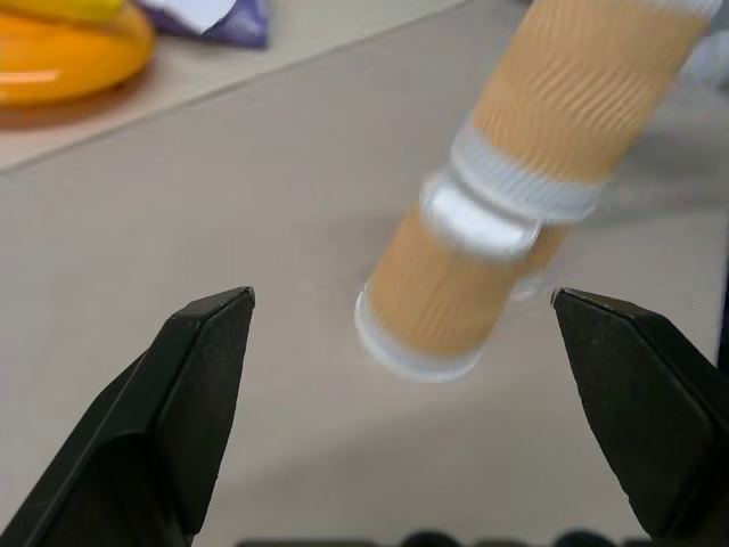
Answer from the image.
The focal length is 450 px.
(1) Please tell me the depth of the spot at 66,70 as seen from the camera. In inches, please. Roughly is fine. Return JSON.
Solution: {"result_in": 10}
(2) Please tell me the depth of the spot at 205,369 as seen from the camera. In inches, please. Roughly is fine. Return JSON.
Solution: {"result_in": 3}
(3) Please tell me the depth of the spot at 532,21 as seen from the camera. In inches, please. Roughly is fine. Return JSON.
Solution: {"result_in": 6}
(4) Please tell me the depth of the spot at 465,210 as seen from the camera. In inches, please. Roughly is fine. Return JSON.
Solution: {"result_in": 7}
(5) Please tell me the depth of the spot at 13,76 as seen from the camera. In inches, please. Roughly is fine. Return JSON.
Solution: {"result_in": 10}
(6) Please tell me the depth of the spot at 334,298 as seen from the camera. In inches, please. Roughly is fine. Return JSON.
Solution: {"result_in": 9}
